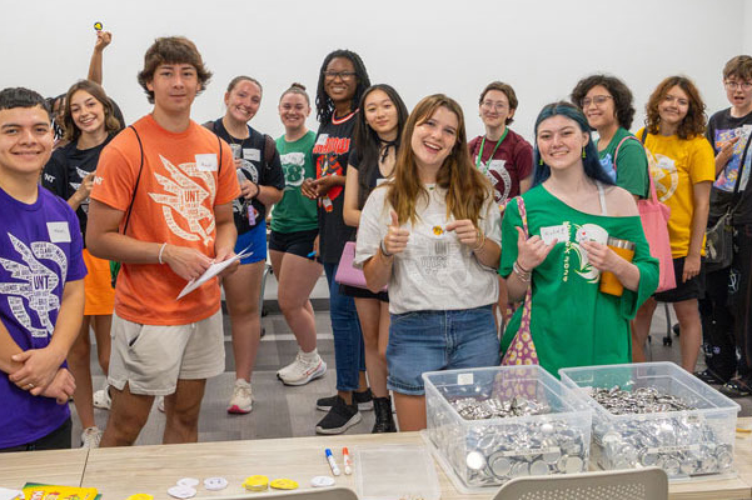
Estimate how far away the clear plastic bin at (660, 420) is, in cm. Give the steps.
Edge pixels: (560, 370), (730, 470)
Physical span ~ 38.2 cm
Span in the image = sqrt((730 - 560)**2 + (470 - 370)**2) = 197 px
Focal length ~ 950 px
Distance = focal length * physical span / span in the image = 950 * 38.2 / 197 = 184.2 cm
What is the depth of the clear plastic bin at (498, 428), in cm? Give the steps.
Edge pixels: (425, 430), (592, 430)
Physical span ~ 31.7 cm
Span in the image = 592 - 425 = 167 px
Distance = focal length * physical span / span in the image = 950 * 31.7 / 167 = 180.3 cm
